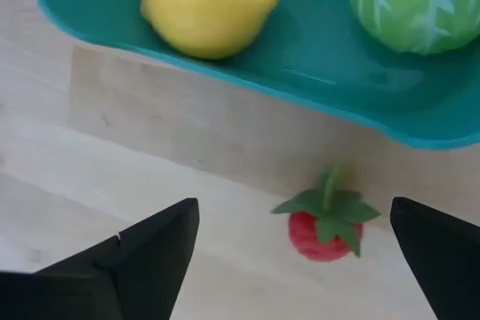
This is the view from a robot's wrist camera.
(1) The gripper needs to line up with the small red produce at (x=324, y=235); what side-to-side move does that take?
Solution: 10 mm right.
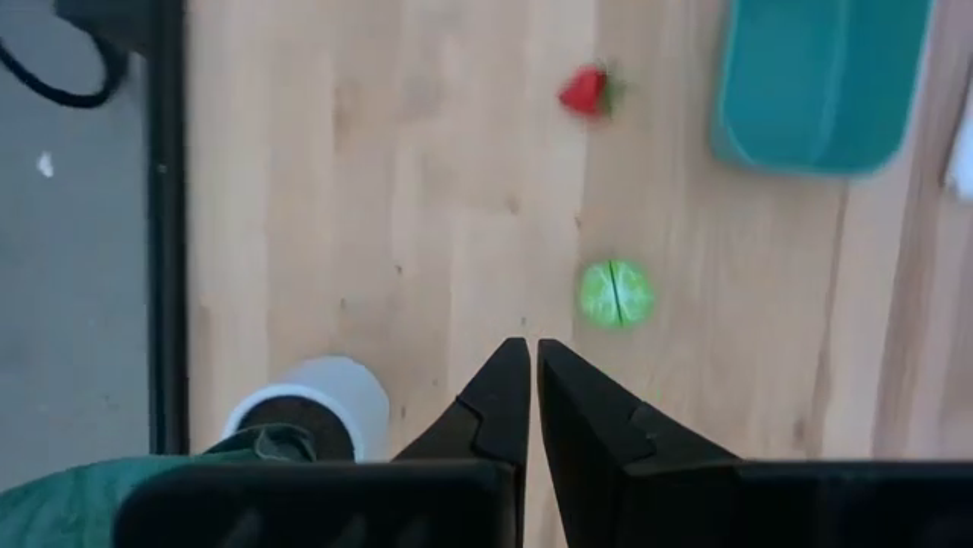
(2) The gripper needs to line up with the white pot at (x=312, y=411); what side-to-side move does that take?
Solution: 123 mm left.
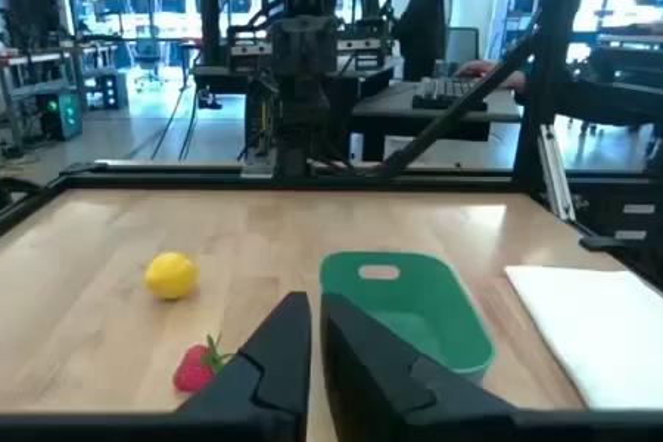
(3) The gripper needs to line up with the flat white sheet at (x=619, y=326); what side-to-side move does that take?
Solution: 269 mm right.
